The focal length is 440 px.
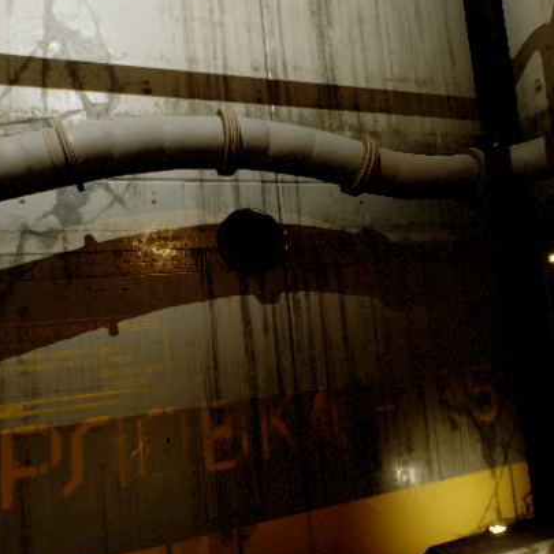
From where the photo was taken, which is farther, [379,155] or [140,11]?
[140,11]

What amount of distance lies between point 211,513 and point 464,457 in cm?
348

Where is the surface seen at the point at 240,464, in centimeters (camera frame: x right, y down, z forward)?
(-43, 217, 502)

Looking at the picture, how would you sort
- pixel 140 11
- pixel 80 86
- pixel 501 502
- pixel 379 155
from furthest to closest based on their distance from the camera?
pixel 501 502
pixel 140 11
pixel 80 86
pixel 379 155

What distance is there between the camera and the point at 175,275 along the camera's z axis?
508cm

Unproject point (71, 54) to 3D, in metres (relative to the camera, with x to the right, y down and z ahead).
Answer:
(-2.36, -2.56, 5.05)

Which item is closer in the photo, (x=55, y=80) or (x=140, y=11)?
(x=55, y=80)

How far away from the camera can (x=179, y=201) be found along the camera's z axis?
521 cm

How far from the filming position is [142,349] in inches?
191

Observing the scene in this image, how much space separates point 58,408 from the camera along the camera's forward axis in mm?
4517

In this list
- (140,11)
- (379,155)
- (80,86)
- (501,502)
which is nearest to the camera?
(379,155)

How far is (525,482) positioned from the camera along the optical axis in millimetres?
6213

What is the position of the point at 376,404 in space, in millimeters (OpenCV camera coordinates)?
(1293, 1654, 5653)

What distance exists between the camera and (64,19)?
5.08m

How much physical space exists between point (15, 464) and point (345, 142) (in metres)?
4.69

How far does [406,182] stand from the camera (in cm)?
484

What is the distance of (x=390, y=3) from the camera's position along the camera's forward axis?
6.60 m

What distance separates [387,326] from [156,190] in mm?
3417

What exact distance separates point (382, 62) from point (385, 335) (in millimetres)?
3932

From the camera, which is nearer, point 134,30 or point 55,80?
point 55,80

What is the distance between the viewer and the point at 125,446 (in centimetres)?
466

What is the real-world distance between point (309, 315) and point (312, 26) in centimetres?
399

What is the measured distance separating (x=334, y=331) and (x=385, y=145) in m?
2.75
